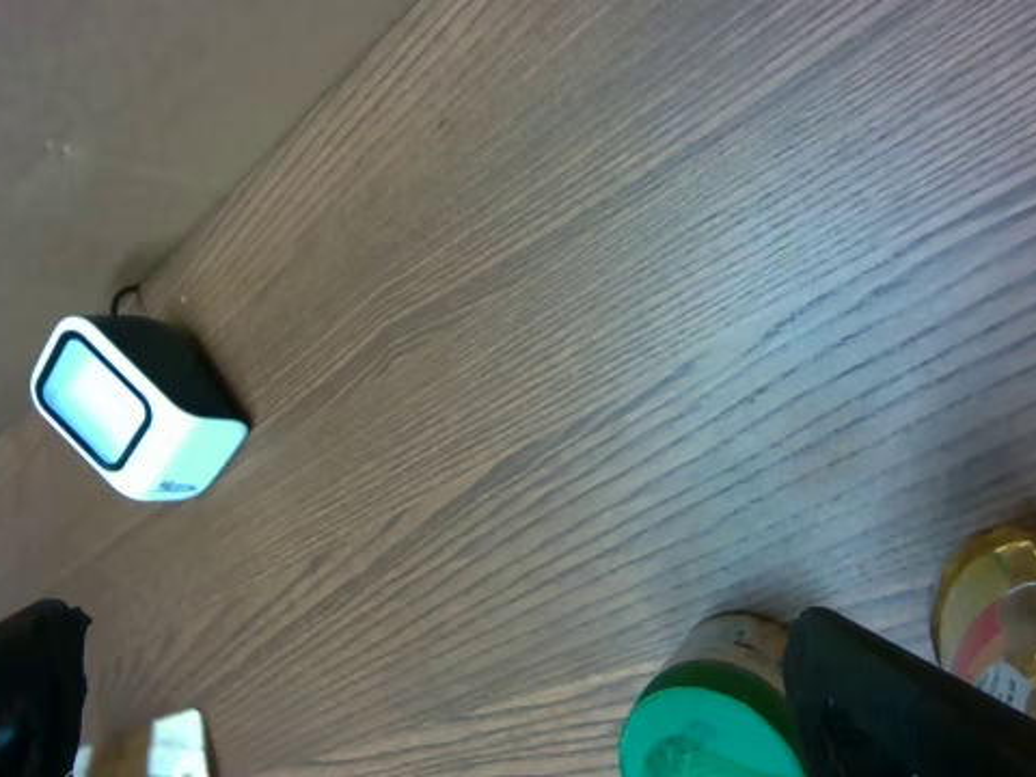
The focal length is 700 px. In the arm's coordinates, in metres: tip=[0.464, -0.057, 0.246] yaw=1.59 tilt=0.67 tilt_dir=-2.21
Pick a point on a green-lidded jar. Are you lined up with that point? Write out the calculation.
Green-lidded jar: at (709, 724)
Going straight down, the gripper lands at: (753, 447)
Error right in the image ≈ 0.000 m
Error up in the image ≈ -0.088 m
Image right, in the arm's axes = (cos(yaw), sin(yaw)) = (cos(1.59), sin(1.59)) = (-0.019, 1.000)
Image up, in the arm's axes = (-sin(yaw), cos(yaw)) = (-1.000, -0.019)
Move = error right × image right + error up × image up = 0.000 × (-0.019, 1.000) + (-0.088) × (-1.000, -0.019) = (0.088, 0.002) m
Target = tip + move = (0.464, -0.057) + (0.088, 0.002) = (0.552, -0.055) m
Distance to move = √(0.088² + 0.002²) = 0.088 m
Lined up (within 0.02 m)? 0.088 ≥ 0.02, so no
